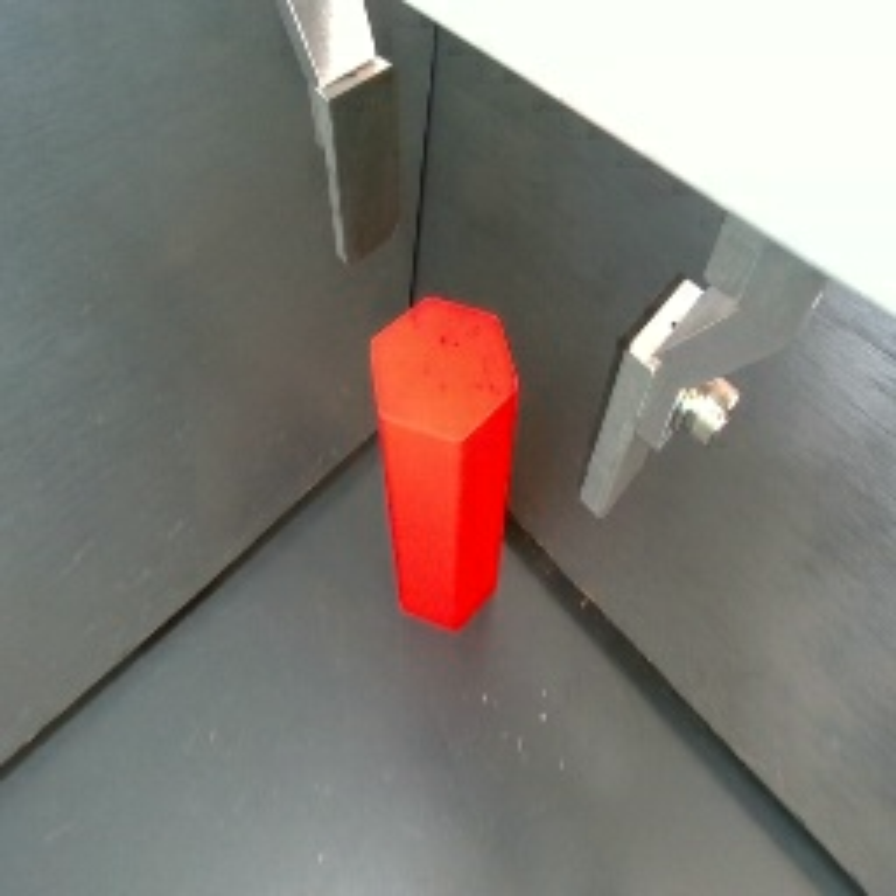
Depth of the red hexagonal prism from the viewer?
Approximately 0.176 metres.
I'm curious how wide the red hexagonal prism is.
Approximately 0.042 metres.
